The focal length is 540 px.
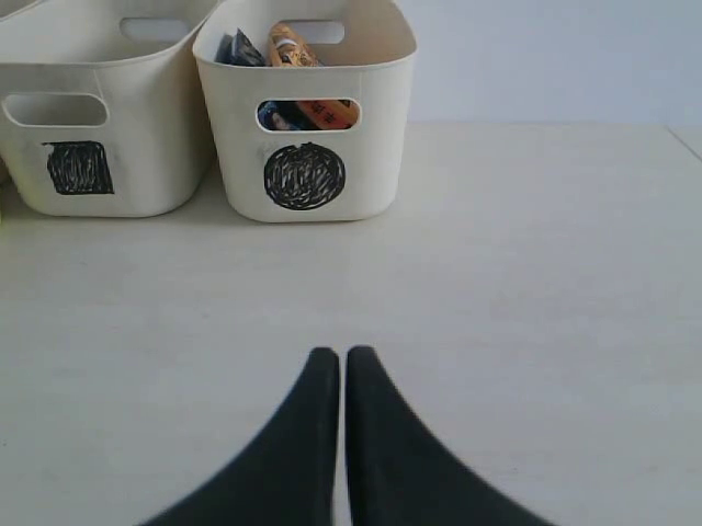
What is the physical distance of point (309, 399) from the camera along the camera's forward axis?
0.09 m

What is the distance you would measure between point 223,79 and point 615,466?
353 mm

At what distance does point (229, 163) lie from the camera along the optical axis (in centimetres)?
45.4

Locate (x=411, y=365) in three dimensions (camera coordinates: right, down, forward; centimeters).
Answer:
(4.1, 8.3, 35.2)

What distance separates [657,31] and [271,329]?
53.7 centimetres

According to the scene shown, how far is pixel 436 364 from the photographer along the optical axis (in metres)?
0.35

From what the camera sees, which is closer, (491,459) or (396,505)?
(396,505)

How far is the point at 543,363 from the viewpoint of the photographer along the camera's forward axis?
0.35 m

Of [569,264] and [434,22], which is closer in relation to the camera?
[569,264]

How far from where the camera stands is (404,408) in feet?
0.30

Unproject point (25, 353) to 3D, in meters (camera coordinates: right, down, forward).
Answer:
(-0.214, 0.076, 0.362)

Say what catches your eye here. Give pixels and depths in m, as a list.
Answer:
- square bin [142, 166]: 0.457 m
- circle bin [362, 153]: 0.441 m

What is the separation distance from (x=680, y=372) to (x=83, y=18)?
2.081 feet

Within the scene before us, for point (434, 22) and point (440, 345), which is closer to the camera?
point (440, 345)

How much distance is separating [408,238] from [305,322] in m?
0.13

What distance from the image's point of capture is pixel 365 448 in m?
0.08

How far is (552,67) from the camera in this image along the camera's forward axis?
2.062 ft

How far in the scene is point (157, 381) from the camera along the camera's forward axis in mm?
342
